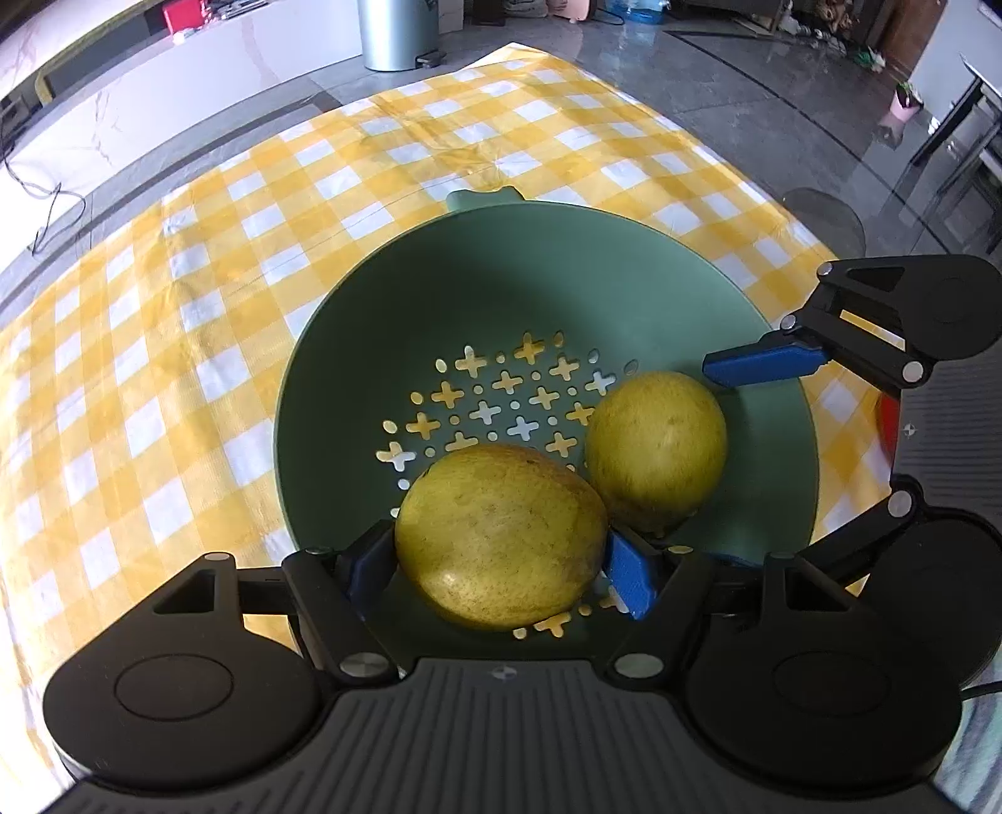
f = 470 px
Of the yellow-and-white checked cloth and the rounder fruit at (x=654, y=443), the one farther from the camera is the yellow-and-white checked cloth.
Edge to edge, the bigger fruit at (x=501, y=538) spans 2.3 inches.
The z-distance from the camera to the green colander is 7.3 inches.
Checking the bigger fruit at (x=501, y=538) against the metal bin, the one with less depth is the bigger fruit.
